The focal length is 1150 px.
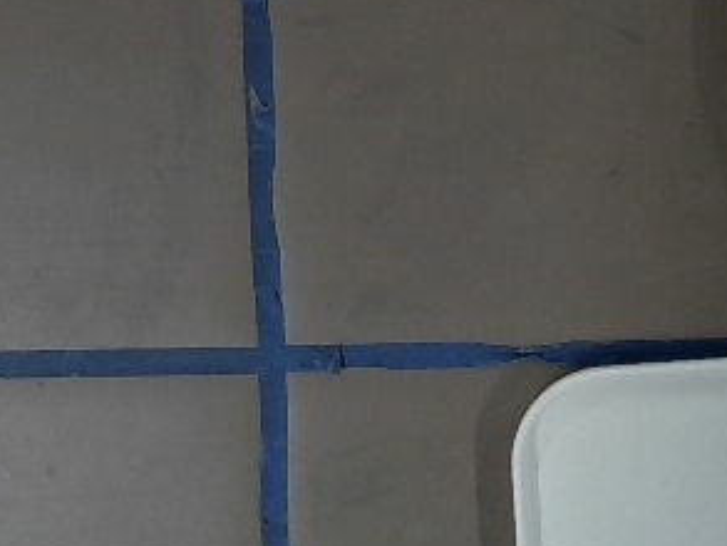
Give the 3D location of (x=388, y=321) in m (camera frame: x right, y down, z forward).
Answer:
(0.009, 0.018, 0.419)

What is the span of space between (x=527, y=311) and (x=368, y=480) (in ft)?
0.282

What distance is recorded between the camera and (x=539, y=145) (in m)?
0.406

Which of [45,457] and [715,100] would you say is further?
[45,457]

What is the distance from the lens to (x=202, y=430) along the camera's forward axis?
42.8 centimetres

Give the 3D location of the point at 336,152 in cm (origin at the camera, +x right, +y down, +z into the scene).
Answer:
(-1.0, -4.3, 41.0)

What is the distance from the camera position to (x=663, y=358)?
0.418m

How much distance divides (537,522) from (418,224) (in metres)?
0.120

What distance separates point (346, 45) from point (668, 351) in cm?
16.0

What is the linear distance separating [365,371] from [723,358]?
13.0cm

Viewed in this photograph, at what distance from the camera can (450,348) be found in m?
0.420

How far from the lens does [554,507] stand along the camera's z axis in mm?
426

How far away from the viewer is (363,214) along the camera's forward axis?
0.413 m

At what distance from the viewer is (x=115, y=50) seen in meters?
0.406

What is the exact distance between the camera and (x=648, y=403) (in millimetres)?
418

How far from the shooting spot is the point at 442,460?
1.400 ft

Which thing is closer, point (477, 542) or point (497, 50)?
point (497, 50)

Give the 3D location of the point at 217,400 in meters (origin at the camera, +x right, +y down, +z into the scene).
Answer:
(-0.053, 0.047, 0.426)

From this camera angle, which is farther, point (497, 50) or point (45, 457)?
point (45, 457)

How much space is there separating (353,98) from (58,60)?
10.2cm

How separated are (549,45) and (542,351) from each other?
110 mm
